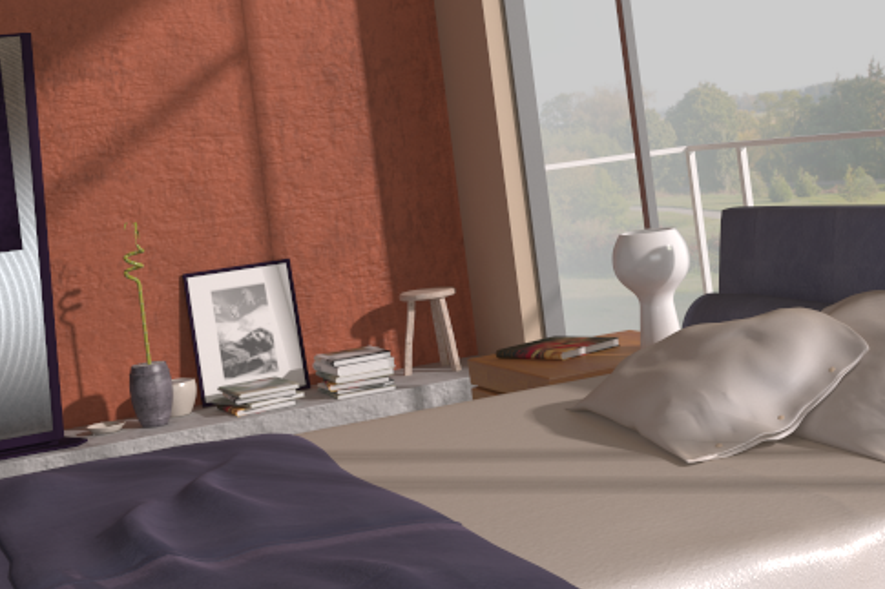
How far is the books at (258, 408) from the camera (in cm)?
648.7
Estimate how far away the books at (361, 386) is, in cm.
662.4
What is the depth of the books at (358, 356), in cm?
662.8
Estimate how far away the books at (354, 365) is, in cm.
662.1
